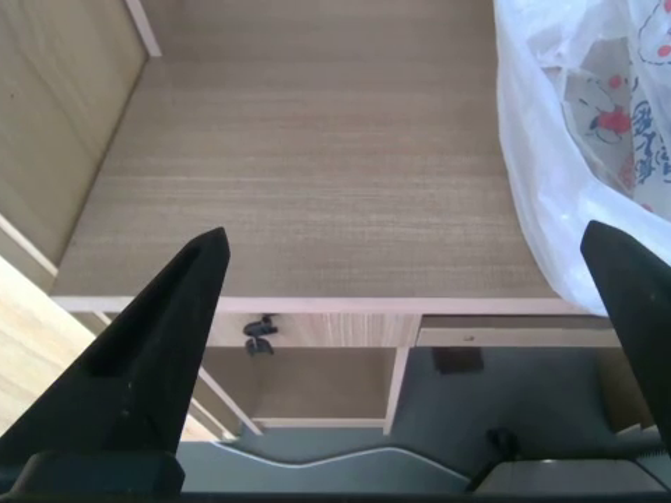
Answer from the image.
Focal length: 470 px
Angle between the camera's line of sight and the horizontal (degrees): 56
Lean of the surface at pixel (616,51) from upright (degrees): 6
